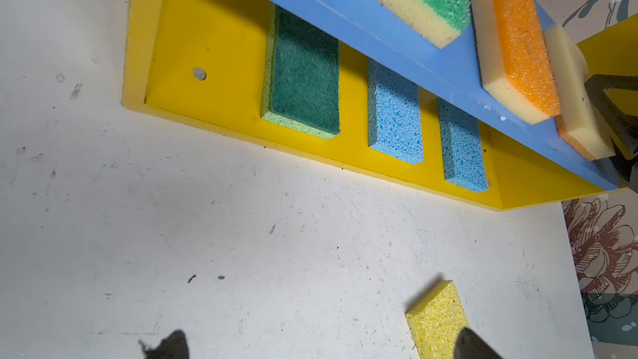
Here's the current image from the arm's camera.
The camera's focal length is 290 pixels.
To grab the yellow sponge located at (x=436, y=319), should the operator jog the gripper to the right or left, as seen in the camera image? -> right
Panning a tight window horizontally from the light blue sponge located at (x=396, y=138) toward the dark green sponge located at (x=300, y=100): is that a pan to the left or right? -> left
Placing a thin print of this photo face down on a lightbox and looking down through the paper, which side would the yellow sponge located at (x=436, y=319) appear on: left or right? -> left
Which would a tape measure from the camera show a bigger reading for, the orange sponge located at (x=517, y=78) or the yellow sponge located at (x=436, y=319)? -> the yellow sponge
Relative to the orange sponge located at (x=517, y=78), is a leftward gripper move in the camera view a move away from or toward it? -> away from
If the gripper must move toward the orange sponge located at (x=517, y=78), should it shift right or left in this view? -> right
